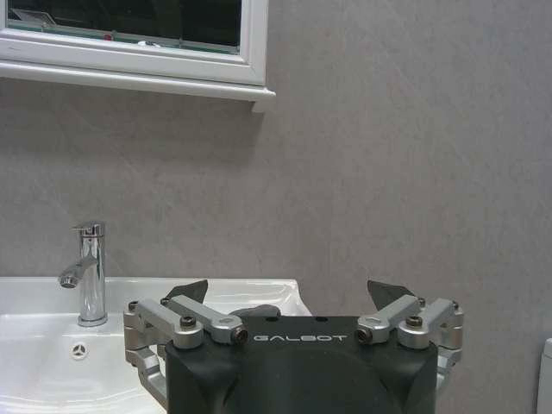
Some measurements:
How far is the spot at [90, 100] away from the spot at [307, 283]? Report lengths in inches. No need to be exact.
24 in
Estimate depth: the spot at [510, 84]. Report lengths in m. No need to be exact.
0.83 m
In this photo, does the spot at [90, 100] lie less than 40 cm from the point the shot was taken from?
No
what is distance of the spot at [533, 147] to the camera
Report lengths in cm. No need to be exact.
85 cm
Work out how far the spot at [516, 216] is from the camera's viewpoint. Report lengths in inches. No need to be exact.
34 in
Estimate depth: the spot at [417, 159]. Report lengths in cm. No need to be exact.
80 cm
